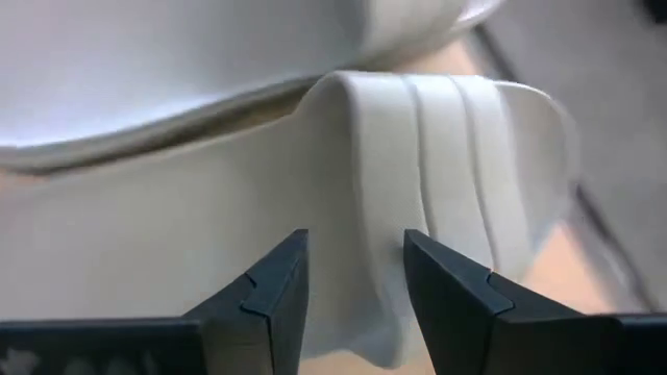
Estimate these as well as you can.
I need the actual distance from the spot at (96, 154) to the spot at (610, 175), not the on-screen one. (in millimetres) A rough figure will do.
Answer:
~2019 millimetres.
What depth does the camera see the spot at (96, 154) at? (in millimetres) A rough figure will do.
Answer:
~113 millimetres.
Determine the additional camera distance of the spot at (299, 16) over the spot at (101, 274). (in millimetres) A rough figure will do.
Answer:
~24 millimetres.
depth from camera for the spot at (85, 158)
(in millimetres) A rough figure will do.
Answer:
~114 millimetres.
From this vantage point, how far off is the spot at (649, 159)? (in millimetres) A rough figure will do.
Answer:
~1674 millimetres.
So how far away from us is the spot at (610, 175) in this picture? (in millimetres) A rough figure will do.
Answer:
~1578 millimetres.
